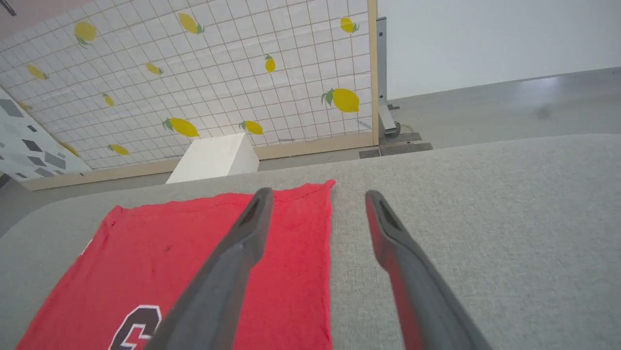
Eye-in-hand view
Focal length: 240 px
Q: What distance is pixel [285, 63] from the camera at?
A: roughly 709 mm
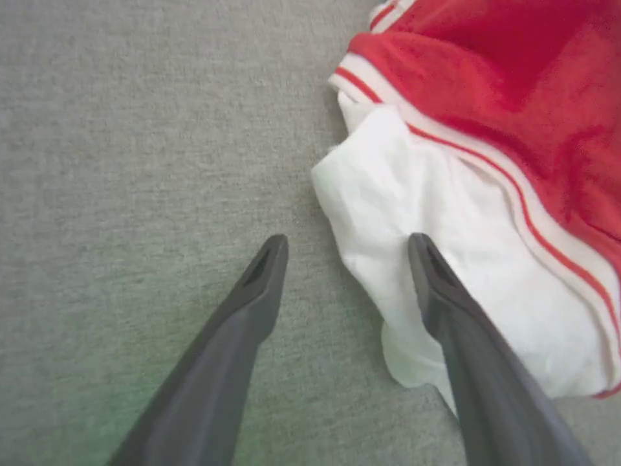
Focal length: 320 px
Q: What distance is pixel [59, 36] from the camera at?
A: roughly 133 mm
